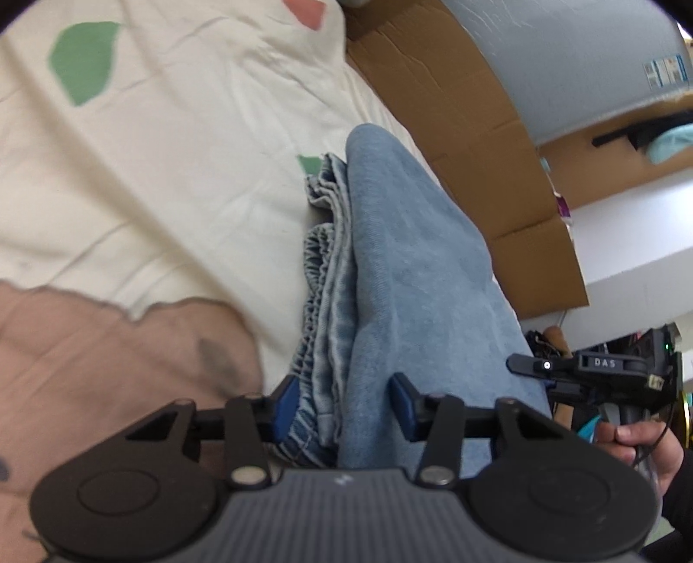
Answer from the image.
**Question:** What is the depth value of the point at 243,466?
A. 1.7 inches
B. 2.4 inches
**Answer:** B.

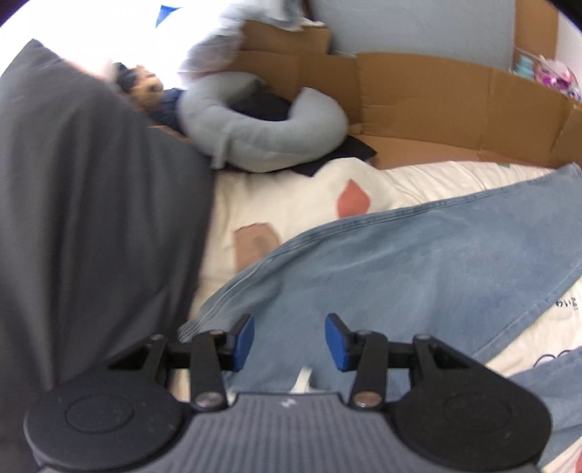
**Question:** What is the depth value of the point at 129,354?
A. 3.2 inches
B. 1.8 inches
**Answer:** A.

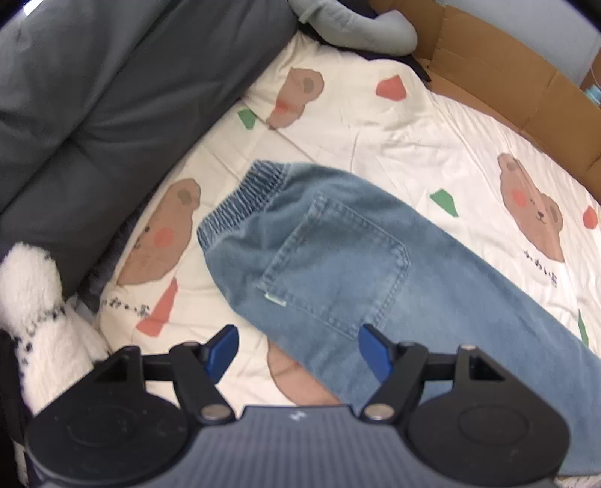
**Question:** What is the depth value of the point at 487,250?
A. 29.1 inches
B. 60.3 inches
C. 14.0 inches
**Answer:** C.

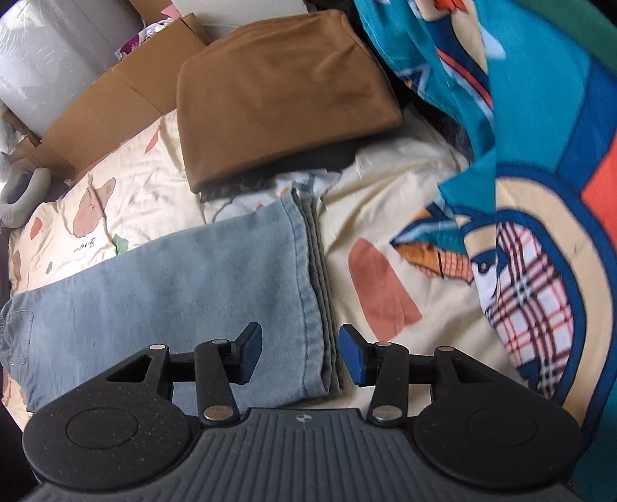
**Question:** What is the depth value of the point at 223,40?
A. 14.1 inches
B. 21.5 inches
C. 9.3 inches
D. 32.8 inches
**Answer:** A.

